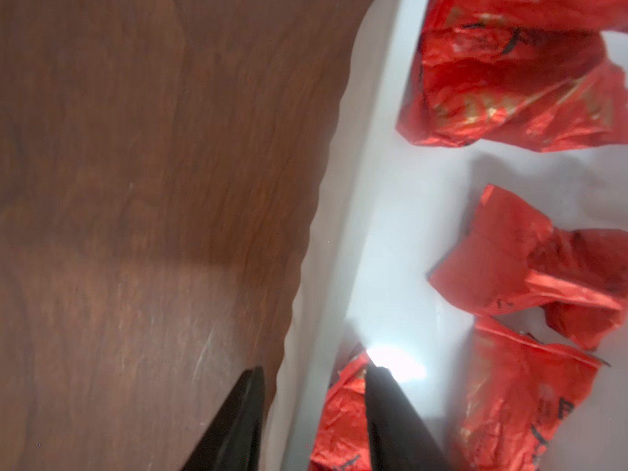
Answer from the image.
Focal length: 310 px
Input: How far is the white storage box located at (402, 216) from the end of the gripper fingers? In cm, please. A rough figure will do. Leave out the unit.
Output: 7
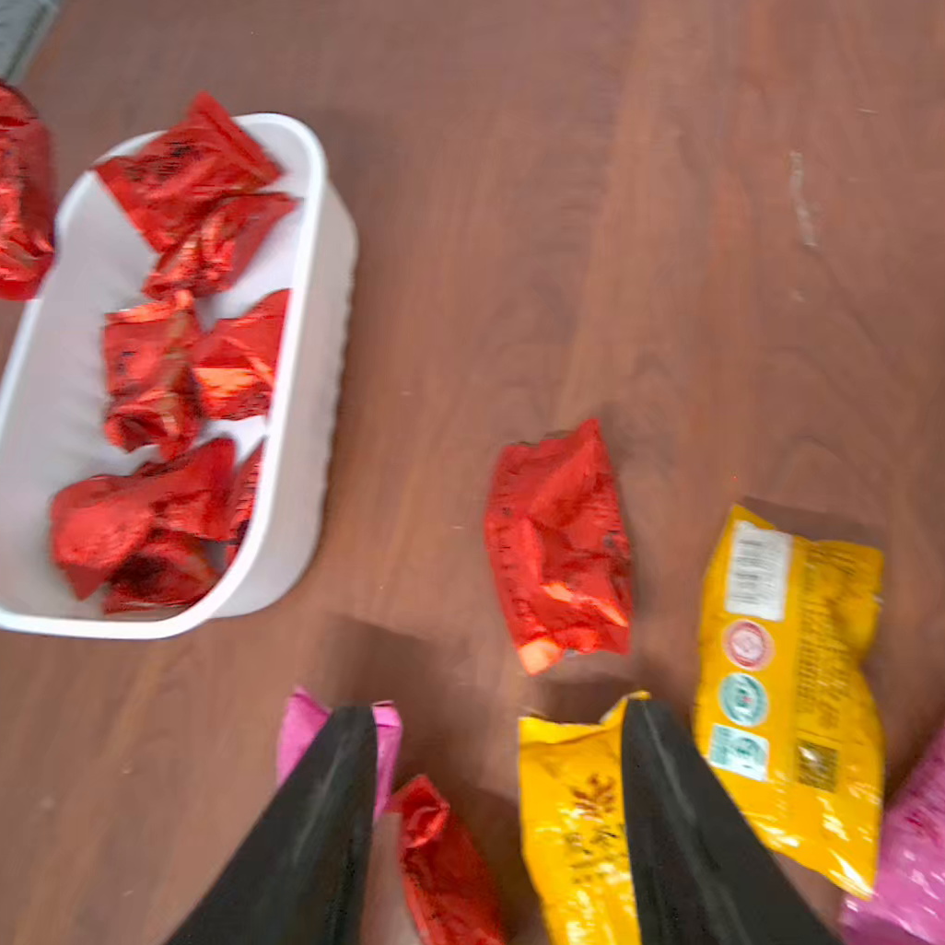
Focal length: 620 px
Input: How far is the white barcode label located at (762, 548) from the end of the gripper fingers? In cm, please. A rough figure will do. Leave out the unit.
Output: 17
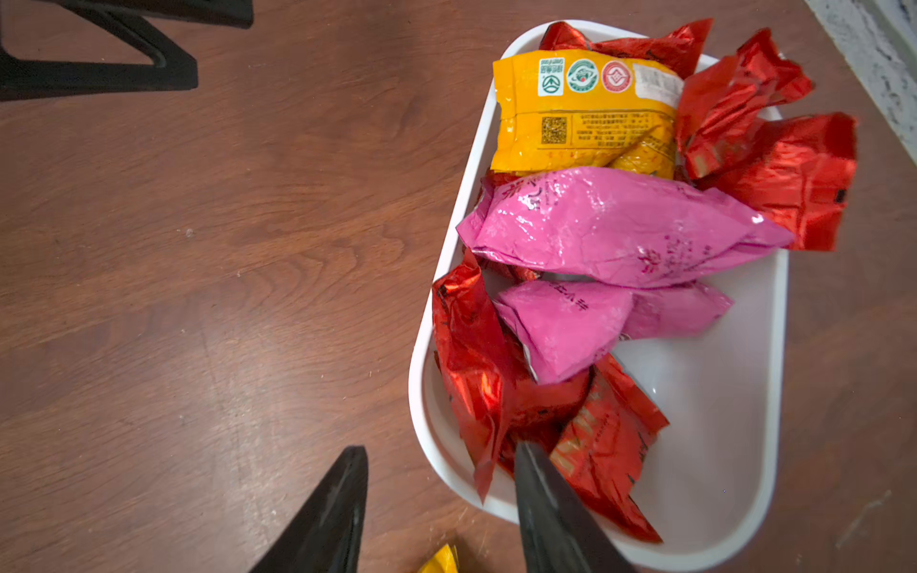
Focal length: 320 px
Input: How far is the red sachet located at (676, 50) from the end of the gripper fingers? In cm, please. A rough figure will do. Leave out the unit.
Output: 22
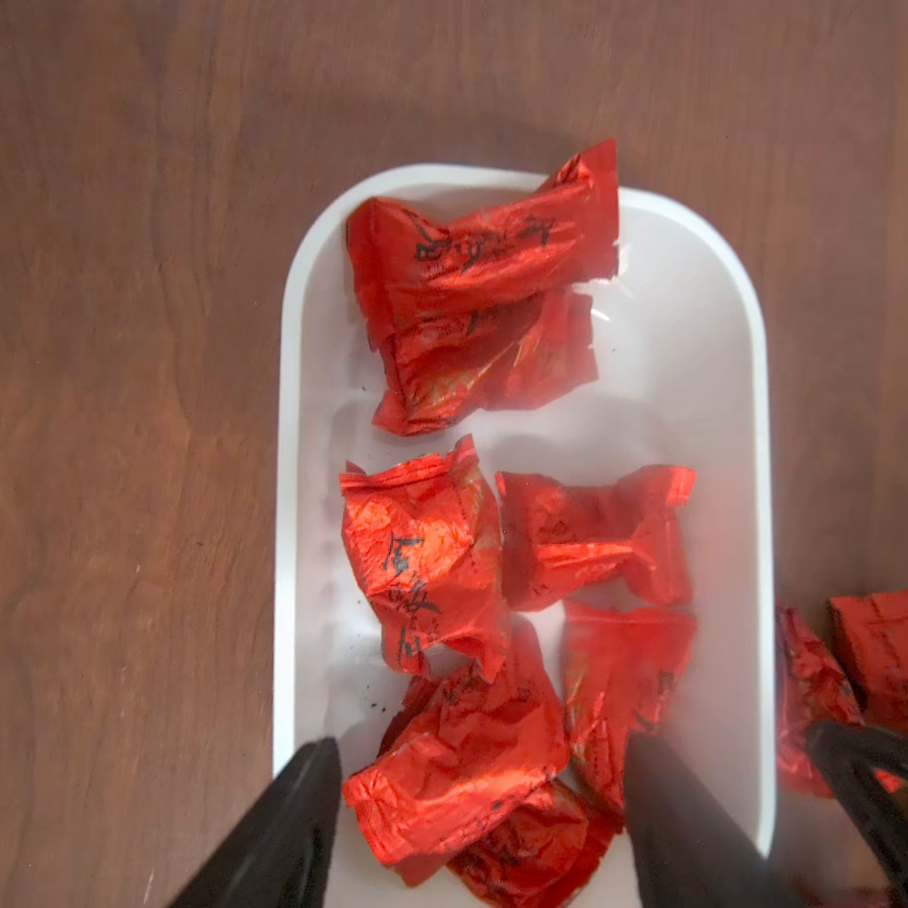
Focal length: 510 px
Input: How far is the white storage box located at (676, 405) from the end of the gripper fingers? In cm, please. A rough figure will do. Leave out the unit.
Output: 18
